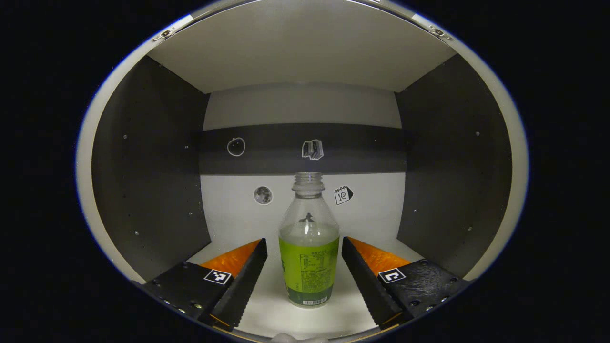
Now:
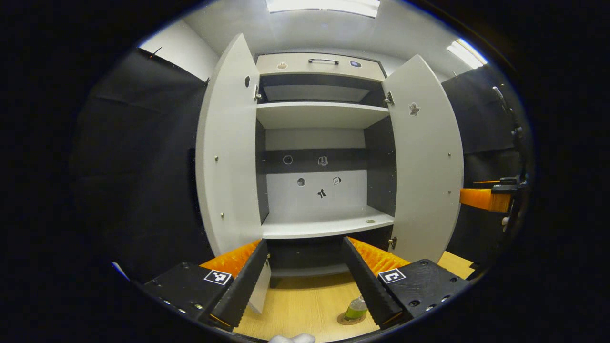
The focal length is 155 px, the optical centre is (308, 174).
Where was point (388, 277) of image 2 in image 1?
on the gripper
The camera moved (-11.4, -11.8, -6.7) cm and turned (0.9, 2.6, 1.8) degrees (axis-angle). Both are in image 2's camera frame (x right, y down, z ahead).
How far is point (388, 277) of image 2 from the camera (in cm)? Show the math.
Match in image 1: it moves with the camera, so can't triangulate
Estimated depth ≈ 6.5 cm
